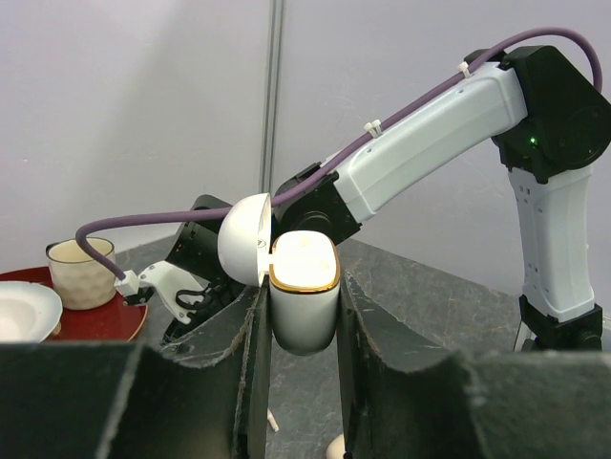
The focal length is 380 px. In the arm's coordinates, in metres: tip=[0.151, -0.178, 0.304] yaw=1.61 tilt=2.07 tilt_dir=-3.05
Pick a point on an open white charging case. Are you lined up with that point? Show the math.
Open white charging case: pixel (304, 306)
Spot straight below the gripper: (306, 278)
Offset right in the image: about 0.000 m
Offset up in the image: about -0.031 m
Image right, in the arm's axes = (cos(yaw), sin(yaw)) = (cos(1.61), sin(1.61)) = (-0.039, 0.999)
Image up, in the arm's axes = (-sin(yaw), cos(yaw)) = (-0.999, -0.039)
Move = offset right * image right + offset up * image up = 0.000 * (-0.039, 0.999) + (-0.031) * (-0.999, -0.039) = (0.031, 0.001) m
Goal = tip + move = (0.151, -0.178) + (0.031, 0.001) = (0.182, -0.177) m
Distance to move = sqrt(0.031^2 + 0.001^2) = 0.031 m
Lined up (within 0.02 m)? 0.031 >= 0.02, so no
